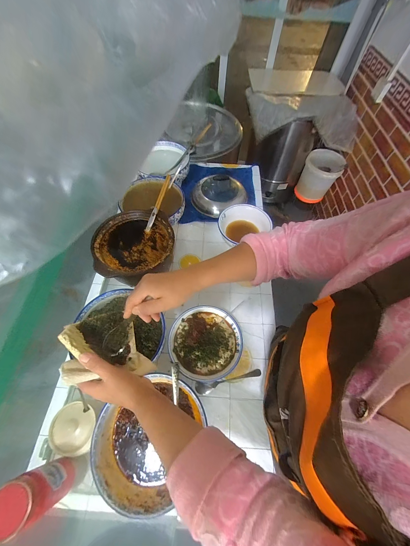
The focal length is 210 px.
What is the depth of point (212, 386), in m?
0.561
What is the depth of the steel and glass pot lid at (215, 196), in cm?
87.3
